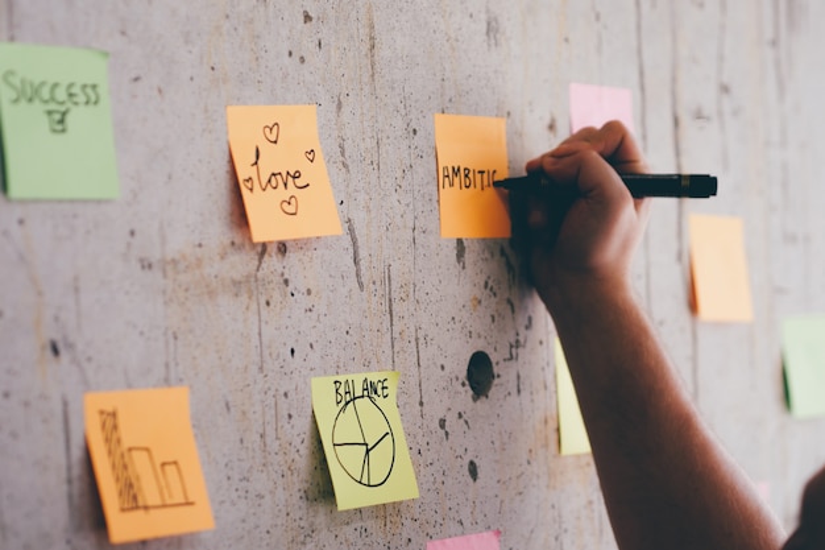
Could you check which is nearer to the camera, the pink sticky note at column 598, row 106 or the orange note with love text at column 281, row 172? Answer in a sentence. The nearer one is the orange note with love text.
Does the camera see the yellow sticky note at column 146, row 463 at a greater distance than the black marker pen at column 633, row 185? No
closer to camera: pixel column 811, row 434 or pixel column 210, row 75? Tell me briefly. Looks like pixel column 210, row 75.
What is the distance between pixel column 210, row 75 and the orange note with love text at column 281, row 172, measured point to point? Tell me briefly. 2.6 in
Who's closer to the camera, pixel column 85, row 67 or pixel column 422, row 355? Tell me briefly. Pixel column 85, row 67.
If I drew a straight line from the black marker pen at column 633, row 185 to the pink sticky note at column 598, row 106, how long would it be? Answer in a sentence. The distance is about 3.4 in.
